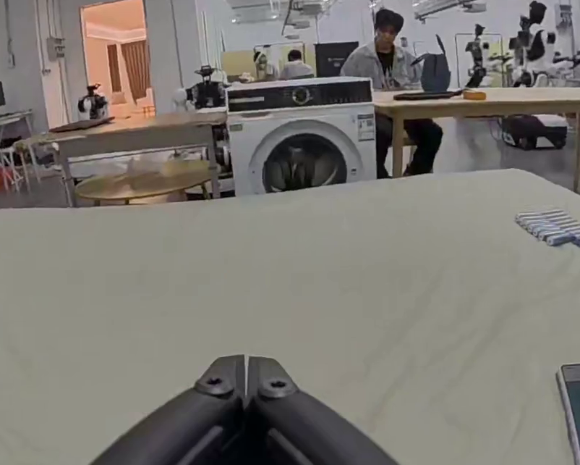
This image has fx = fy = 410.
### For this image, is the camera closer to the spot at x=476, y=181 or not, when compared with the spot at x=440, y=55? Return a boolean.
true

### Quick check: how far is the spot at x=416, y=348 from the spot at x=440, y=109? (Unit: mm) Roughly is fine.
1349 mm

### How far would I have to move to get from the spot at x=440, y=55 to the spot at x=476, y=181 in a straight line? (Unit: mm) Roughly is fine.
1251 mm

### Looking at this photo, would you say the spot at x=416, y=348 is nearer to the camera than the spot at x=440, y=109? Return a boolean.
true

